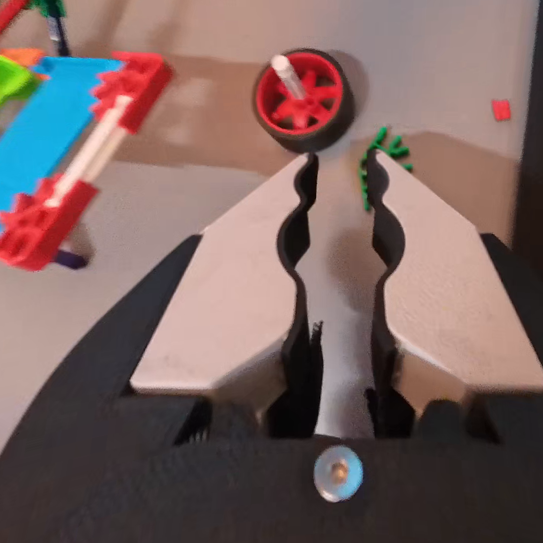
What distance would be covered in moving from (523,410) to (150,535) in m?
0.051

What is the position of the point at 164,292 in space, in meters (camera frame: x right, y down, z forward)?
(-0.020, 0.003, 0.086)

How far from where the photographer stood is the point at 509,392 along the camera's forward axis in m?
0.061

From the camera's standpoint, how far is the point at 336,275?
0.171m

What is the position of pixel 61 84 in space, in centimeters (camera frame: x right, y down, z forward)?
(-6.7, -6.3, 13.5)

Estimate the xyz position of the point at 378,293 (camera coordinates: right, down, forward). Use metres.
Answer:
(0.022, 0.004, 0.079)

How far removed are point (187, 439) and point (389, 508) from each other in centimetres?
3.1

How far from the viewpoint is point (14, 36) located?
0.803 ft

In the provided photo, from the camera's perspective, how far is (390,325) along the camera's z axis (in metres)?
0.073

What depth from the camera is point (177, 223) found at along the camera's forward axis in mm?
200

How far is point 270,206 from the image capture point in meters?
0.104

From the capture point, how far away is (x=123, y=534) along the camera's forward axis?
0.054 m

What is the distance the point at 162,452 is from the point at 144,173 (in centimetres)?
16.9

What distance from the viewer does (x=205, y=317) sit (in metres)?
0.080

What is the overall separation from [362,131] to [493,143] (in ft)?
0.188

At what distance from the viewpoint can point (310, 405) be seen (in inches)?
6.83
